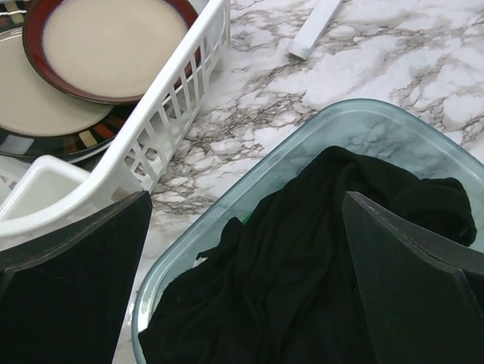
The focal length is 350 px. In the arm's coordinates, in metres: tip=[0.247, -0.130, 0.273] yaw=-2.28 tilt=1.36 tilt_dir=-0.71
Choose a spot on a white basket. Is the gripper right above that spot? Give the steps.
White basket: at (26, 198)
Where the gripper would land: (251, 267)
Error right in the image ≈ -0.205 m
Error up in the image ≈ 0.060 m
Image right, in the arm's axes = (cos(yaw), sin(yaw)) = (cos(-2.28), sin(-2.28)) = (-0.651, -0.759)
Image up, in the arm's axes = (-sin(yaw), cos(yaw)) = (0.759, -0.651)
Move = error right × image right + error up × image up = -0.205 × (-0.651, -0.759) + 0.060 × (0.759, -0.651) = (0.179, 0.117) m
Goal = tip + move = (0.247, -0.130) + (0.179, 0.117) = (0.426, -0.013) m
Length of the move = √(0.179² + 0.117²) = 0.214 m
Lined up (within 0.02 m)? 0.214 ≥ 0.02, so no
